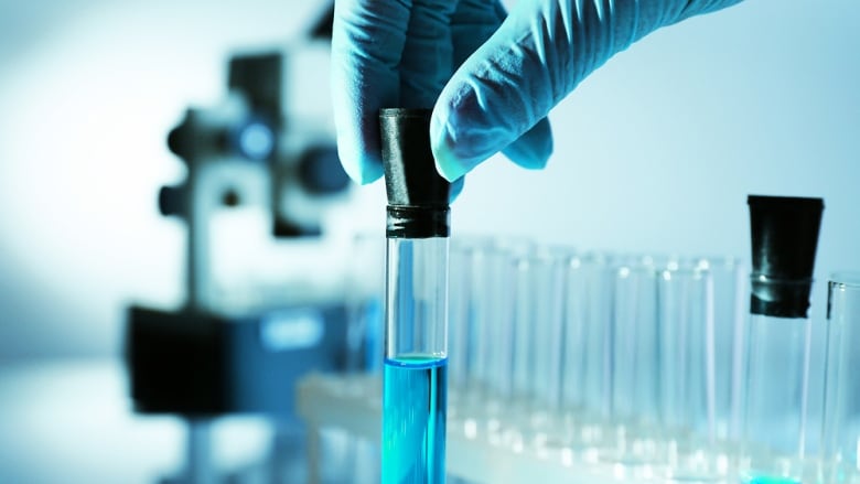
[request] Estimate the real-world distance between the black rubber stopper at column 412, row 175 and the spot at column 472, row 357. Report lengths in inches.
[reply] 5.2
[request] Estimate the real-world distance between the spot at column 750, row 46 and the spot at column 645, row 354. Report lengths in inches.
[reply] 4.6
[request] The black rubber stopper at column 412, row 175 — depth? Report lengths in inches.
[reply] 12.0
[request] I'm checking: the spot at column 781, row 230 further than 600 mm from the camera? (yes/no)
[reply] no
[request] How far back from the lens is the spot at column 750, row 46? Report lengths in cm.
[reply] 44.3
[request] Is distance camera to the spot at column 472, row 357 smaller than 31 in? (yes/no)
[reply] yes
